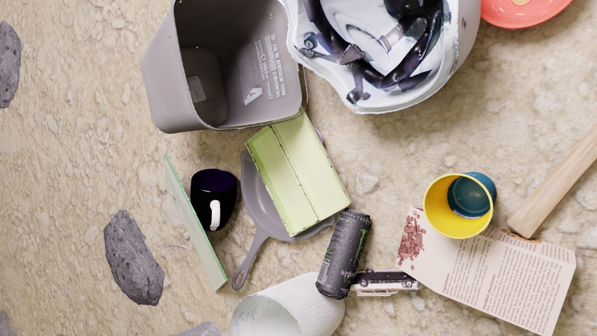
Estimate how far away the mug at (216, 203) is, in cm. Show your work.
Endpoints: (213, 168), (213, 231)
True span ≈ 11.6 cm
Span in pixels = 231 − 168 = 63 px
Focal length ≈ 430 px
Depth = focal length × true span ÷ span in pixels = 430 × 11.6 ÷ 63 = 79.2 cm
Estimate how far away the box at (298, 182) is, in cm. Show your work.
Endpoints: (273, 123), (321, 221)
True span ≈ 18.0 cm
Span in pixels = √((321 − 273)² + (221 − 123)²) = 109 px
Depth = focal length × true span ÷ span in pixels = 430 × 18.0 ÷ 109 = 71.0 cm
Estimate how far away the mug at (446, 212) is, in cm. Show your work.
Endpoints: (422, 201), (495, 201)
True span ≈ 9.3 cm
Span in pixels = 495 − 422 = 73 px
Depth = focal length × true span ÷ span in pixels = 430 × 9.3 ÷ 73 = 54.8 cm
